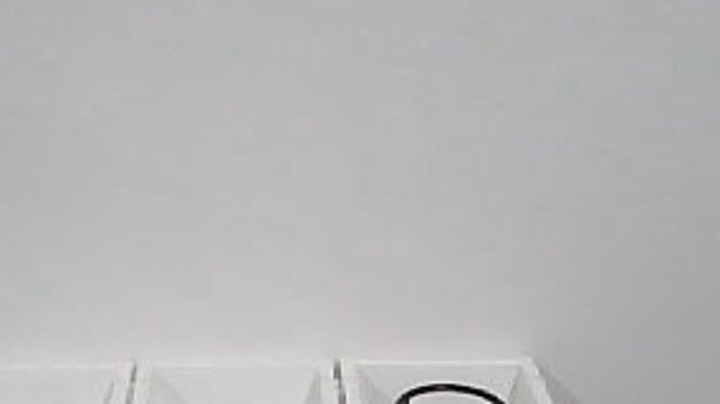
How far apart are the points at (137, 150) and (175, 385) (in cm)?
18.6
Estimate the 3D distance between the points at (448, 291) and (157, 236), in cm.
22.7
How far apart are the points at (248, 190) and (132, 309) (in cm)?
13.1
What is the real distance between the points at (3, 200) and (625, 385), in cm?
50.5
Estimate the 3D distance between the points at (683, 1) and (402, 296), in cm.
29.2
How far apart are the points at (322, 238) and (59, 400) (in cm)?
24.0
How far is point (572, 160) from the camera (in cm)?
92.2
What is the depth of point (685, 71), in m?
0.903
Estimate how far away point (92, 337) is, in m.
0.968
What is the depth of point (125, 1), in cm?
86.4
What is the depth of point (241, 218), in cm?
93.7
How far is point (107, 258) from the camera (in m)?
0.941
